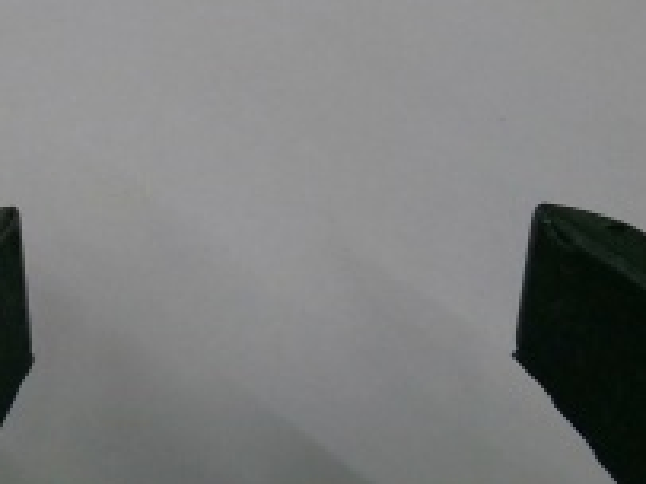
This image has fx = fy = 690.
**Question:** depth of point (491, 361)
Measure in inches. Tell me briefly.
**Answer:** From the viewpoint of this photo, point (491, 361) is 6.1 in away.

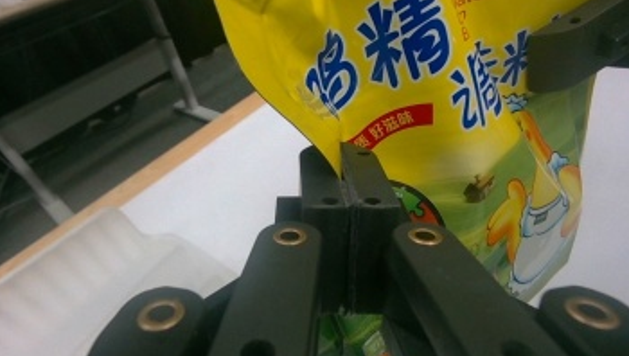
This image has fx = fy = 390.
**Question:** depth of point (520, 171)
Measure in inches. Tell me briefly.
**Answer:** From the viewpoint of this photo, point (520, 171) is 5.5 in away.

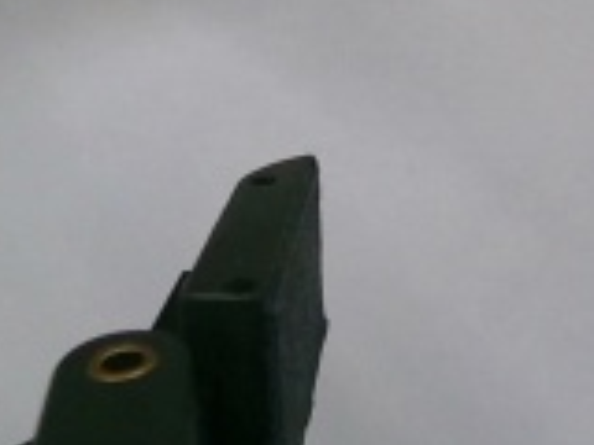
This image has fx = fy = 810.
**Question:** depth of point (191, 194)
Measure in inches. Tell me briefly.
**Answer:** From the viewpoint of this photo, point (191, 194) is 9.3 in away.

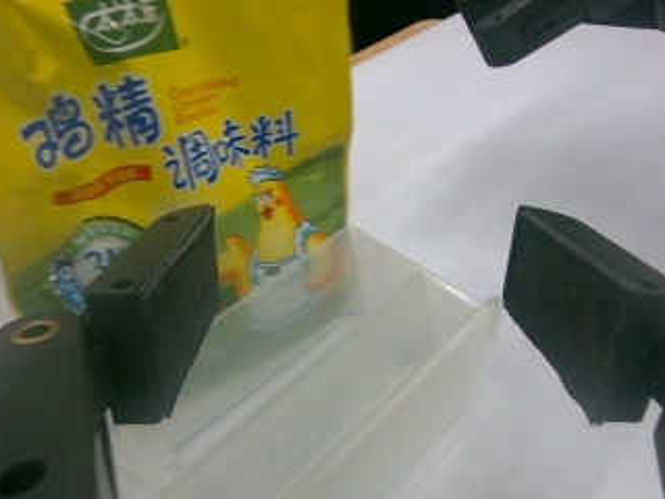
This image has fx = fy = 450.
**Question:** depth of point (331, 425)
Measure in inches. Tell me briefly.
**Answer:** From the viewpoint of this photo, point (331, 425) is 8.4 in away.

